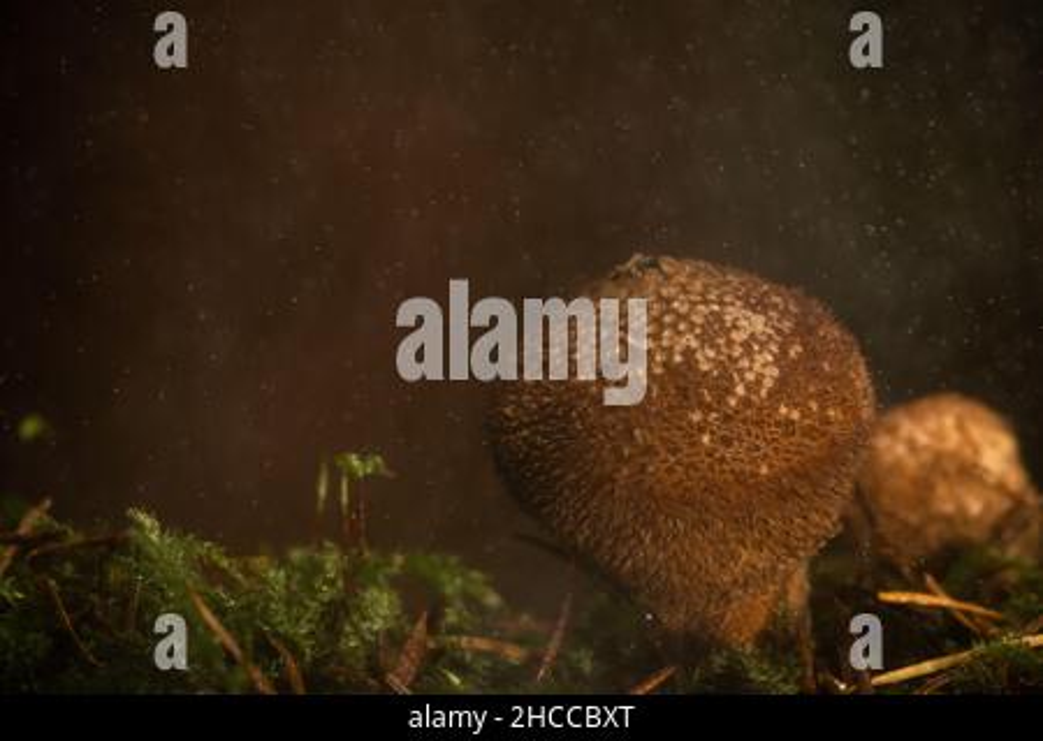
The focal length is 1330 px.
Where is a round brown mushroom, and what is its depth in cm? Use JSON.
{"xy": [701, 445], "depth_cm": 12.5}
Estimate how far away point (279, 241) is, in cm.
19.6
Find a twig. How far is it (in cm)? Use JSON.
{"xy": [937, 603], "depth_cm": 14.8}
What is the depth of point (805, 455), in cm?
13.0
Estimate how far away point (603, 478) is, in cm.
13.0
